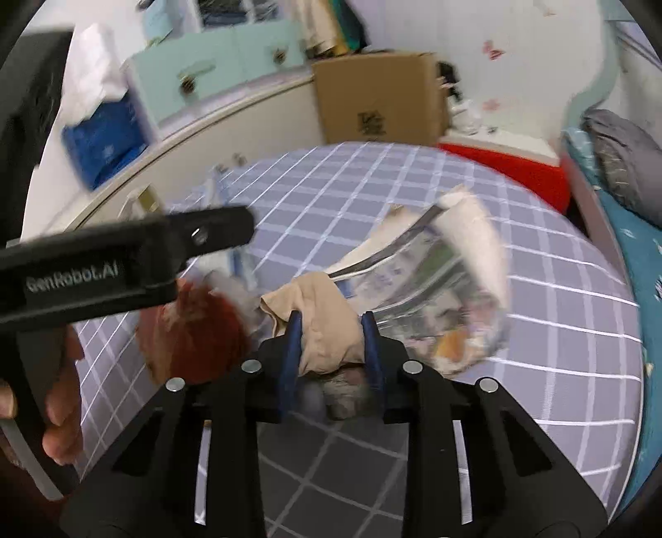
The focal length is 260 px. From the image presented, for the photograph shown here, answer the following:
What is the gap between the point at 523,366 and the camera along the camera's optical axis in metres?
0.107

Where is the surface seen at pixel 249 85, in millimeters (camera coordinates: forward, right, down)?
(730, -298, -609)

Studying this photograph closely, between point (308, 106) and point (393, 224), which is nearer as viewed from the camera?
point (393, 224)

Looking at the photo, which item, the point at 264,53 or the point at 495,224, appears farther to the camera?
the point at 264,53

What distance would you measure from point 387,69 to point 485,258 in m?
0.863

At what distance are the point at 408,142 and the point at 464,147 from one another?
420 mm

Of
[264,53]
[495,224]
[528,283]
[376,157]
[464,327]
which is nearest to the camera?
[464,327]

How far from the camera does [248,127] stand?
68.9 cm

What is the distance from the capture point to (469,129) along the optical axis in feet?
3.568

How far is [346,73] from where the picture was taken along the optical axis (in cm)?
76.4

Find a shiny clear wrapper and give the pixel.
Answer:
(447, 290)

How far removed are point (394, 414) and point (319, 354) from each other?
57 mm

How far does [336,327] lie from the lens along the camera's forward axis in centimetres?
12.2

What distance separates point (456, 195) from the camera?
152mm

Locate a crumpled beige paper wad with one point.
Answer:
[327,327]

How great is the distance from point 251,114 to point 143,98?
1.145 ft

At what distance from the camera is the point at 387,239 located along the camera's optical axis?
176 mm

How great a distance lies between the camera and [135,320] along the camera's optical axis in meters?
0.186

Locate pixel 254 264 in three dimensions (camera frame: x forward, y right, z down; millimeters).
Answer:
(210, -66, 7)
